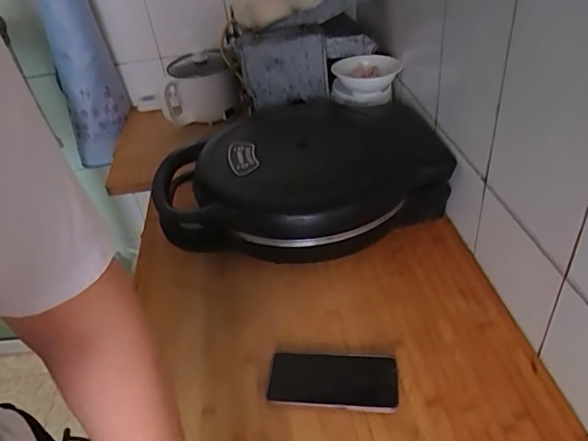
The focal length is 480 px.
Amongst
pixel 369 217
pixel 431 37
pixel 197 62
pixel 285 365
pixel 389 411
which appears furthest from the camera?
pixel 197 62

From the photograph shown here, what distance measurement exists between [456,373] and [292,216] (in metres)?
0.304

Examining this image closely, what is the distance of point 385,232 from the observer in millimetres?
767

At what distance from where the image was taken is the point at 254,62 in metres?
0.875

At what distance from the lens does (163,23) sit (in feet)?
3.823

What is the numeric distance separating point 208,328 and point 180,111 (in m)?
0.637

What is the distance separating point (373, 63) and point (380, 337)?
0.555 meters

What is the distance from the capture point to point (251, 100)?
3.164ft

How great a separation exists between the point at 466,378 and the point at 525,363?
7.9 centimetres

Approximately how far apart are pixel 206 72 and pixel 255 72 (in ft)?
0.783

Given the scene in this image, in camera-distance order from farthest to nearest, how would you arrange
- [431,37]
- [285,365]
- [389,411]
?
[431,37], [285,365], [389,411]

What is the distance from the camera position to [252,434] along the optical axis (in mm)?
572

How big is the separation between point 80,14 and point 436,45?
79.1cm

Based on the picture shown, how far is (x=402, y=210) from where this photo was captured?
78.0 cm

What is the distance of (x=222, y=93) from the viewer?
3.645 ft

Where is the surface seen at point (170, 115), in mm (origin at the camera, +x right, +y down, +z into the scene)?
(-293, -249, 1140)

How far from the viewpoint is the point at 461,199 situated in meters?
0.780

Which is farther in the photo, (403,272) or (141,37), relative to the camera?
(141,37)

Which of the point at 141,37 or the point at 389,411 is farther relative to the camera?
the point at 141,37

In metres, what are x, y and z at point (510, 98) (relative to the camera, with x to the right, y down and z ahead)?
(0.405, -0.229, 0.895)

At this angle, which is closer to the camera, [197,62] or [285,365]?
[285,365]

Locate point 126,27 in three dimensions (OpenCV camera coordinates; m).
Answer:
(-0.405, -0.469, 1.161)

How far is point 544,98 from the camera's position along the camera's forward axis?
2.610ft
